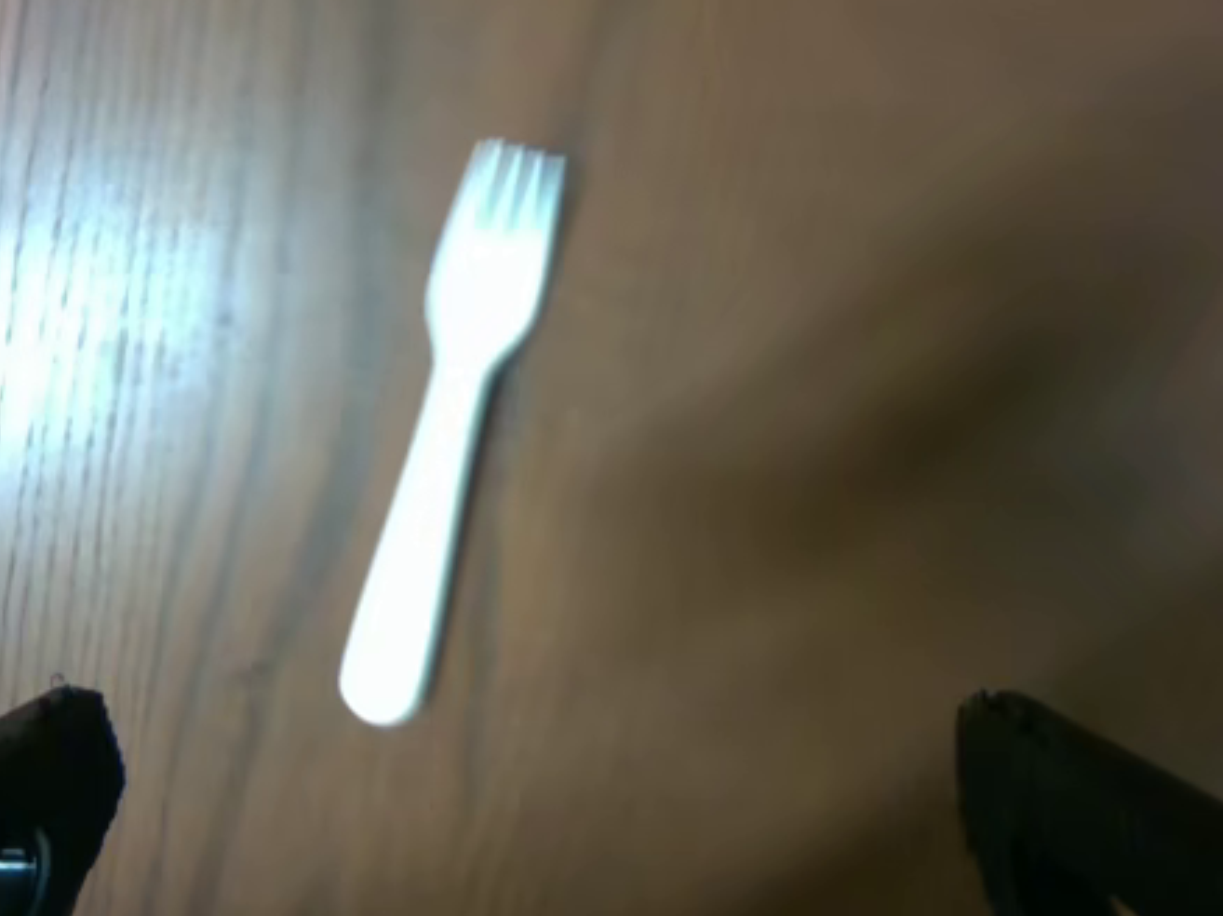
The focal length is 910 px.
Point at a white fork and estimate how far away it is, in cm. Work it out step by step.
Pixel: (492, 263)
Endpoints: (367, 722), (523, 148)
Apparent span = sqrt((523 - 367)**2 + (722 - 148)**2) = 595 px
Actual span ~ 16.4 cm
Depth = focal length * actual span / apparent span = 910 * 16.4 / 595 = 25.1 cm
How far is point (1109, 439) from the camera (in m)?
0.256
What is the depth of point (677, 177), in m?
0.239
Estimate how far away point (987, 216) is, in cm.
24.5
